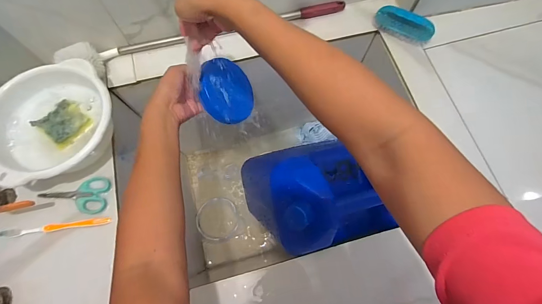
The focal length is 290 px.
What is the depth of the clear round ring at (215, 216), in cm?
87.5
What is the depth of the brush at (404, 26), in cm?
60.2
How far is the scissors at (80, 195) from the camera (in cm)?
49.8
